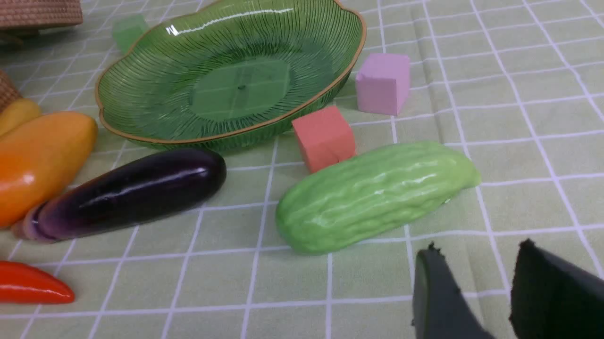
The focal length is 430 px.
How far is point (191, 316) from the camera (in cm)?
25.4
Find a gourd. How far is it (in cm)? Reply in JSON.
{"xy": [376, 191], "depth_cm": 23.5}
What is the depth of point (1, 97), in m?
0.444
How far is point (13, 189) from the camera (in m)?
0.314
